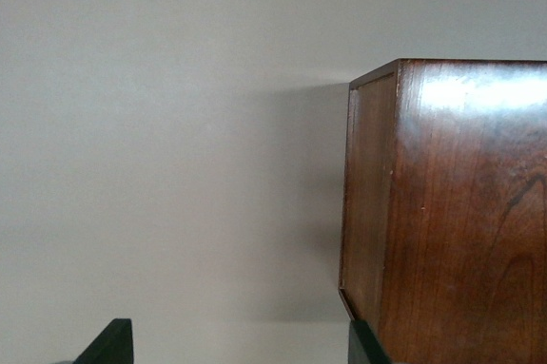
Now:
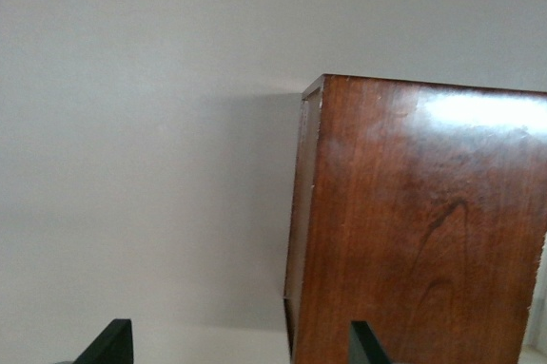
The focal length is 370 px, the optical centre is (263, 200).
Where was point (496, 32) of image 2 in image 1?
[541, 7]
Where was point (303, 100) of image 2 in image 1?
[352, 89]
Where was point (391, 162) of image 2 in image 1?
[468, 143]
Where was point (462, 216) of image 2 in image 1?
[541, 191]
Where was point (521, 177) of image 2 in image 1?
out of view
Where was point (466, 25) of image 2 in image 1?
[511, 2]
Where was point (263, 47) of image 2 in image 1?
[308, 38]
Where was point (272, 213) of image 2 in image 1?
[324, 204]
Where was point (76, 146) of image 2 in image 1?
[125, 151]
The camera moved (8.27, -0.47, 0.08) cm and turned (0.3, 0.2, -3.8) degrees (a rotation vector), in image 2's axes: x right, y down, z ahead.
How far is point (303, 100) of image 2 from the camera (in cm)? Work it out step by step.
Same point in image 1: (352, 89)
Lens distortion: small
With the camera's turn undone = (352, 89) rotated by (-0.3, -0.2, 3.8) degrees = (358, 97)
Parallax in x = 358 - 303 = 55 px
Pixels from centre = 358 - 263 = 95 px
Depth = (focal length * move right - pixels from centre * move ahead) / parallax = (370 * 8.27 - 95 * 0.08) / 55 = (3059.9 - 7.6) / 55 = 3052.3 / 55 = 55.5 cm
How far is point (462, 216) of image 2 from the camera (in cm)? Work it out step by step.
Same point in image 1: (541, 191)
Lens distortion: small
With the camera's turn undone = (541, 191) rotated by (-0.3, -0.2, 3.8) degrees = (539, 211)
Parallax in x = 539 - 462 = 77 px
Pixels from centre = 539 - 263 = 276 px
Depth = (focal length * move right - pixels from centre * move ahead) / parallax = (370 * 8.27 - 276 * 0.08) / 77 = (3059.9 - 22.08) / 77 = 3037.82 / 77 = 39.5 cm
